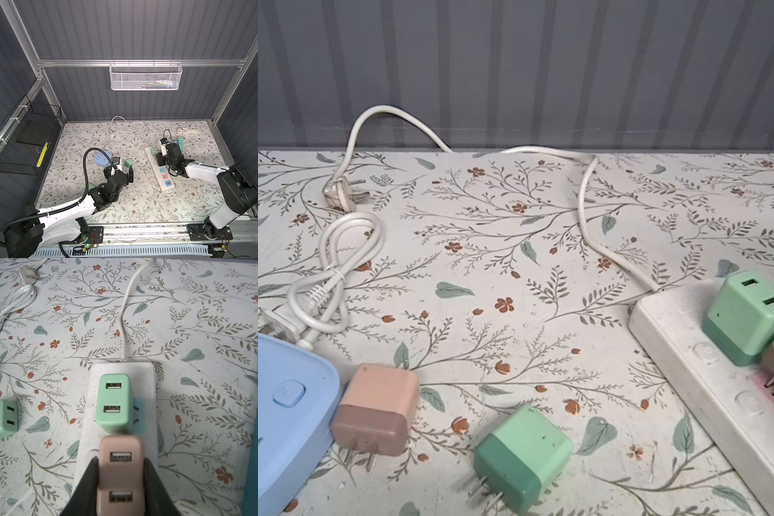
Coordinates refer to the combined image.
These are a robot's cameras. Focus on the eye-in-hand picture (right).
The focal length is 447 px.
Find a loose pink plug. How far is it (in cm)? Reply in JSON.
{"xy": [374, 407], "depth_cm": 26.5}
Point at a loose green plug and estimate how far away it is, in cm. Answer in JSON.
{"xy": [519, 460], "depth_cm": 25.0}
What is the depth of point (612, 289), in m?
0.388
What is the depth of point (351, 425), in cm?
25.6
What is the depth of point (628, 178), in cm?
51.0
